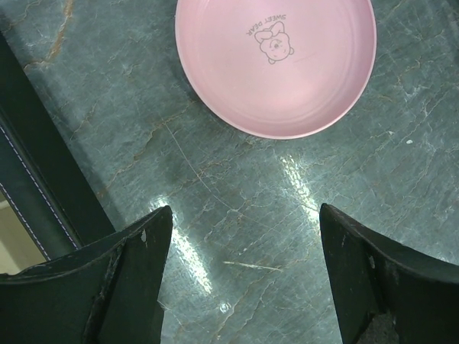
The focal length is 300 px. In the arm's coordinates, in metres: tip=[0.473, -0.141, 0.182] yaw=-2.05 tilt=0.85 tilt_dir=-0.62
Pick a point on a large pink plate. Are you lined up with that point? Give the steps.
Large pink plate: pixel (279, 61)
Spot straight below the gripper: (223, 186)
Offset right in the image ≈ 0.058 m
Offset up in the image ≈ 0.129 m
Image right, in the arm's axes = (cos(yaw), sin(yaw)) = (cos(-2.05), sin(-2.05)) = (-0.461, -0.887)
Image up, in the arm's axes = (-sin(yaw), cos(yaw)) = (0.887, -0.461)
Move = offset right × image right + offset up × image up = 0.058 × (-0.461, -0.887) + 0.129 × (0.887, -0.461) = (0.088, -0.111) m
Target = tip + move = (0.473, -0.141) + (0.088, -0.111) = (0.561, -0.252) m
Length of the move = √(0.088² + (-0.111)²) = 0.142 m
Lined up (within 0.02 m)? 0.142 ≥ 0.02, so no
